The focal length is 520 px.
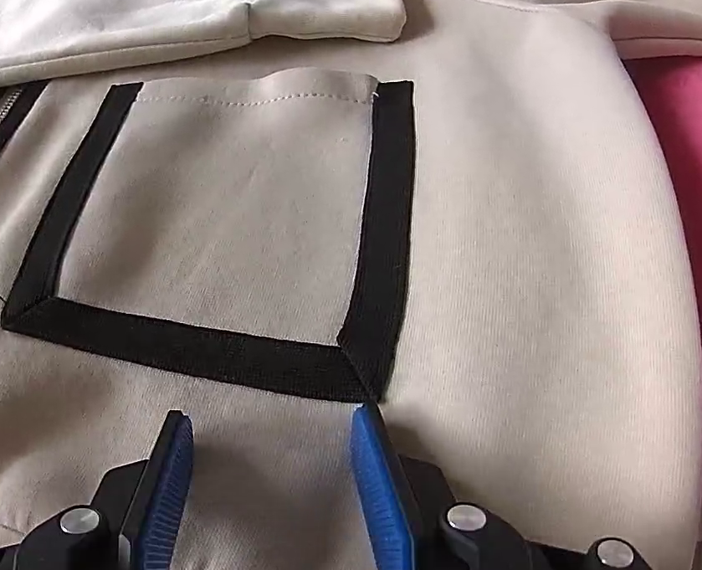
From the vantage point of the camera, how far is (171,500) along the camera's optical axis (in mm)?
90

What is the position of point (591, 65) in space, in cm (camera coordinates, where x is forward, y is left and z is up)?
(17.7, -9.9, 8.6)

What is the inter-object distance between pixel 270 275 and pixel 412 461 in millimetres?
71

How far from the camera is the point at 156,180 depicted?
0.528 ft

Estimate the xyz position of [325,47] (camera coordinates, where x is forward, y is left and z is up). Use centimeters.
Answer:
(19.9, 0.8, 9.9)

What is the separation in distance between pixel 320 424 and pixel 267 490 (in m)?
0.021

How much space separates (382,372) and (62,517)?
86 mm

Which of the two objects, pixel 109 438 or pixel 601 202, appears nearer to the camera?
pixel 109 438

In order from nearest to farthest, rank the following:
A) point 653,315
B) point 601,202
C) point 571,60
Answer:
point 653,315, point 601,202, point 571,60

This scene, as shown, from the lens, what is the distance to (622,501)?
10.9 cm

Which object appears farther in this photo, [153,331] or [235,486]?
[153,331]

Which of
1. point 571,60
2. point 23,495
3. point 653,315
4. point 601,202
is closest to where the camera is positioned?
point 23,495

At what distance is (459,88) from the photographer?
185 mm

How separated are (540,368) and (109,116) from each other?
0.175 metres

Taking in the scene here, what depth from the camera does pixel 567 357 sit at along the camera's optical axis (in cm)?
13.0

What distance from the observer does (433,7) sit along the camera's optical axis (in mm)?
213

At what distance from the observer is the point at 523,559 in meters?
0.069

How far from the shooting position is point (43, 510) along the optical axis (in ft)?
0.334

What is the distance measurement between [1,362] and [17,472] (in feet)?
0.110

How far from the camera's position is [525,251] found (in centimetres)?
14.7

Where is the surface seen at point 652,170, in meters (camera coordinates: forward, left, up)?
(0.147, -0.101, 0.038)

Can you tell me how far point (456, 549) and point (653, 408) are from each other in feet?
0.251

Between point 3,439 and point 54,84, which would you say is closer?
point 3,439
